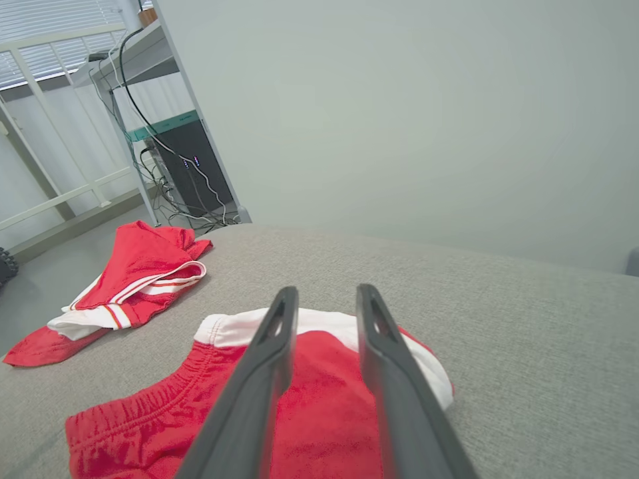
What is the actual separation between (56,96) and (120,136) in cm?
102.3

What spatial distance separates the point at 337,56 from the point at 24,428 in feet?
2.20

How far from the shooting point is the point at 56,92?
7.403 ft

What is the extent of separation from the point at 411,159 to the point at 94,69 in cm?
143.1

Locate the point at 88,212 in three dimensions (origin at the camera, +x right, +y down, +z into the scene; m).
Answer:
(-1.693, -0.196, 2.410)

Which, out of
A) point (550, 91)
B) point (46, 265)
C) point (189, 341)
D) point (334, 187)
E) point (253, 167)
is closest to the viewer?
point (189, 341)

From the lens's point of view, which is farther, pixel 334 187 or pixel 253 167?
pixel 253 167

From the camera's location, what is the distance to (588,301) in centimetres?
23.3

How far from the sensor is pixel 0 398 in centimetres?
31.0

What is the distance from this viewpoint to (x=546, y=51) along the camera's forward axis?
42.8cm

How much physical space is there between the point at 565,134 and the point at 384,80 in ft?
0.96

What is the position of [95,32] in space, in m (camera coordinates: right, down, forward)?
(-1.535, -1.416, 2.309)

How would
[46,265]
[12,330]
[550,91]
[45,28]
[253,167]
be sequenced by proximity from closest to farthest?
[550,91] → [253,167] → [12,330] → [46,265] → [45,28]

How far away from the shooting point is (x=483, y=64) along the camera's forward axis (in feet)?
1.57

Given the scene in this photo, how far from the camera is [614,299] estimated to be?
228 millimetres

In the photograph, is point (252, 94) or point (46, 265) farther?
point (46, 265)

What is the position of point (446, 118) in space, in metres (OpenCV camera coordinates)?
(0.206, -0.197, 0.549)

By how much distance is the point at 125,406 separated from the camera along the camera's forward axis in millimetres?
160

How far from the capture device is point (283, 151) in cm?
82.8

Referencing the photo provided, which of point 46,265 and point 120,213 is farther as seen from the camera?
point 120,213

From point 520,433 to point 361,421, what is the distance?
0.09 m

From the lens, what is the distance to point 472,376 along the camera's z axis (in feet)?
0.63

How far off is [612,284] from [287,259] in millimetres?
309
